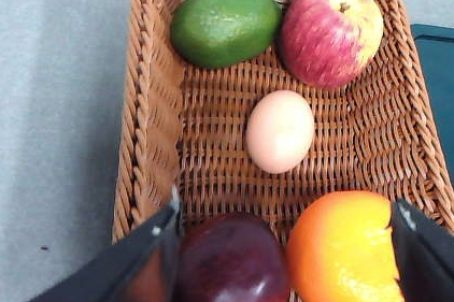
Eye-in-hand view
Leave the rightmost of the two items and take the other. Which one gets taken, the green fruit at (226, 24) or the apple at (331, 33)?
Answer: The green fruit
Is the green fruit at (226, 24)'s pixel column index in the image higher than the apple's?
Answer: No
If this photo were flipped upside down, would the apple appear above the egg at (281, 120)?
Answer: No
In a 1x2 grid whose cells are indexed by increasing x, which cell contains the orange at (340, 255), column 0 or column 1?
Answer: Column 1
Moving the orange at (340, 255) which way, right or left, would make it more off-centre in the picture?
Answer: Right
